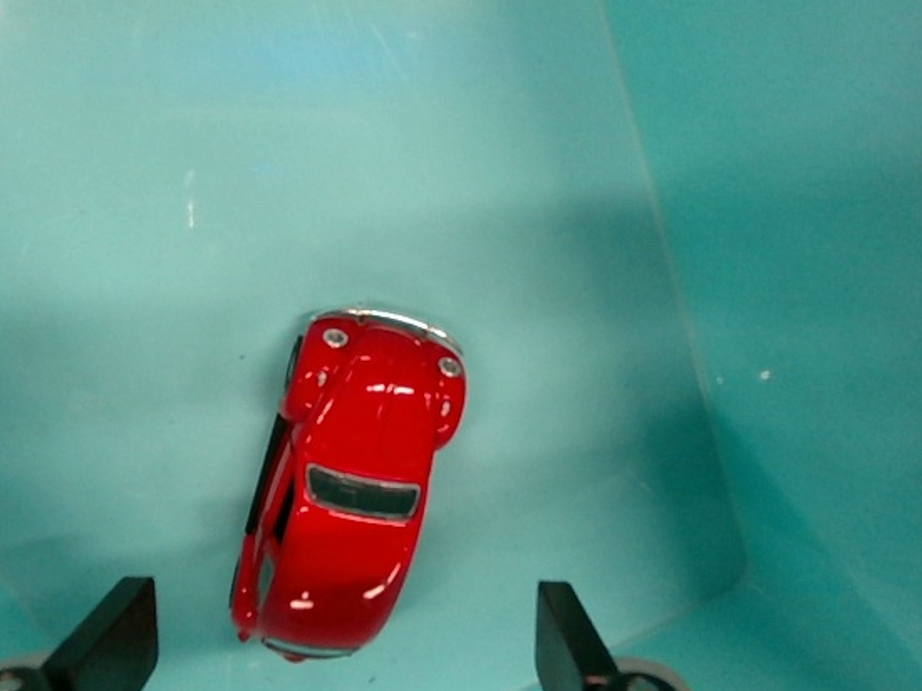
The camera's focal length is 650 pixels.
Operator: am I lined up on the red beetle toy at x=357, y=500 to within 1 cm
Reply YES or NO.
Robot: NO
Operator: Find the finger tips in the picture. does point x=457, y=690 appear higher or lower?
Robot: lower
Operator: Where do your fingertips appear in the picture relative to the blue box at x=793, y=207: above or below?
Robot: below
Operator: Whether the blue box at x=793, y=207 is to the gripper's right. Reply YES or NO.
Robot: YES
